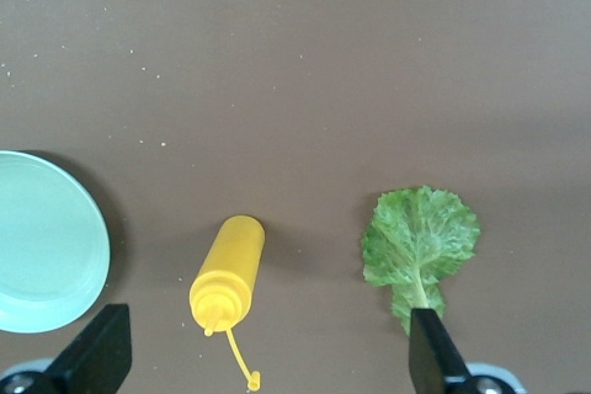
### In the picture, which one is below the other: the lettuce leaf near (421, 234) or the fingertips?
the fingertips

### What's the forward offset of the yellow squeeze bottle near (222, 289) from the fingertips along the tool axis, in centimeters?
17.9

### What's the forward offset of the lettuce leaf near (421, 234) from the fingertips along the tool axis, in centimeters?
29.7

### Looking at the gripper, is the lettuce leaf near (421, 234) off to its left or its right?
right

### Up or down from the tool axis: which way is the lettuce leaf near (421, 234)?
down

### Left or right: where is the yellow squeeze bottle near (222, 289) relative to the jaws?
left

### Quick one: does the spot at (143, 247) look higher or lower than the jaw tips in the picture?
higher

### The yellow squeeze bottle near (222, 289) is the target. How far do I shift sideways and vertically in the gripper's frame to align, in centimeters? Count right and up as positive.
[-4.9, -6.8]

